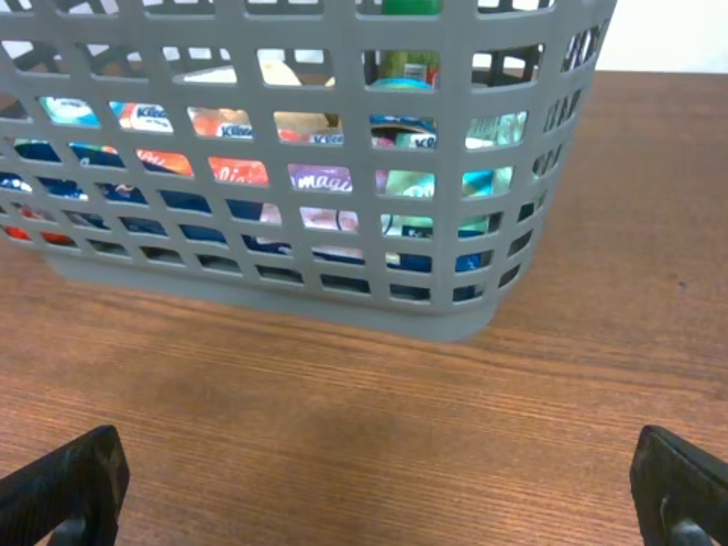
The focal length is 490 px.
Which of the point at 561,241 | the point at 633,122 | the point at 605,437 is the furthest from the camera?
the point at 633,122

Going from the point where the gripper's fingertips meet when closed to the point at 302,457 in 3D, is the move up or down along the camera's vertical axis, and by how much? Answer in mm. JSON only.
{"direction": "down", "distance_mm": 56}

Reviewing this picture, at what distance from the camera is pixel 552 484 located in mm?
222

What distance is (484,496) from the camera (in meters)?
0.222

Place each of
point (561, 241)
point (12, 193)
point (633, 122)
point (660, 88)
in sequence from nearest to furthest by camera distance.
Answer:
1. point (12, 193)
2. point (561, 241)
3. point (633, 122)
4. point (660, 88)

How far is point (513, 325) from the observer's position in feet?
0.953

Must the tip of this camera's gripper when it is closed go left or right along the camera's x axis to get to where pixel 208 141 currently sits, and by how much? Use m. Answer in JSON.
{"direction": "left", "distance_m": 0.065}

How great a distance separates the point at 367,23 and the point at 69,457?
0.422 feet

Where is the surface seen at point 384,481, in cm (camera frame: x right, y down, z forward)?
(1.0, 9.8, 23.1)

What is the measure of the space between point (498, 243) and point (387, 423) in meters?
0.108

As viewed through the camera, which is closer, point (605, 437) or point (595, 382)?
point (605, 437)

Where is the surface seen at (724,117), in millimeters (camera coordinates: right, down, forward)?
(336, -145, 443)

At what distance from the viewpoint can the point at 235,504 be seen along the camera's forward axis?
0.231m

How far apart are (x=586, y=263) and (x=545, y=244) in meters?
0.030

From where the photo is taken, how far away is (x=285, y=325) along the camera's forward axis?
12.08 inches

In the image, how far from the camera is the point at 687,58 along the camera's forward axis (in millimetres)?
509

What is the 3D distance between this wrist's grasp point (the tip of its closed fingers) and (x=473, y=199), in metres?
0.124

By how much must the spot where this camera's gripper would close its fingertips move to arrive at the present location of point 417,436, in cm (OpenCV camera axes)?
(2.4, 4.7, 15.1)

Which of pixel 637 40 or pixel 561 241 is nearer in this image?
pixel 561 241

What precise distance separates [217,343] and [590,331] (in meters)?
0.222

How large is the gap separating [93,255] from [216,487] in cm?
17.1

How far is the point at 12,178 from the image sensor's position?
0.918 feet

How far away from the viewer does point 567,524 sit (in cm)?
21.0

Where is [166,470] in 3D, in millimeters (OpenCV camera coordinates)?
(-98, 98, 246)

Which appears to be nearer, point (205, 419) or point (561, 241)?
point (205, 419)

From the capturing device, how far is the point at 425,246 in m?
0.216

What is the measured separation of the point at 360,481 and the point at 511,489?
0.070m
